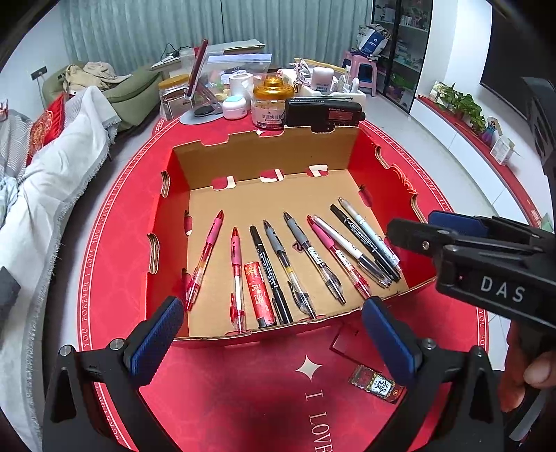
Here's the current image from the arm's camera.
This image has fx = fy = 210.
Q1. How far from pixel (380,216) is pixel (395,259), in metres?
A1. 0.067 metres.

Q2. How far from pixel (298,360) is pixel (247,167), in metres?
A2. 0.270 metres.

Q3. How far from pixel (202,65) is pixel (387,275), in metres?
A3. 0.560 metres.

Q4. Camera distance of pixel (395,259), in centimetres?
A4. 24.1 centimetres.

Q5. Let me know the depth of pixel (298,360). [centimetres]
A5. 19.3 centimetres.

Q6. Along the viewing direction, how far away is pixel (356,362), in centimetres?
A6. 18.2 centimetres.

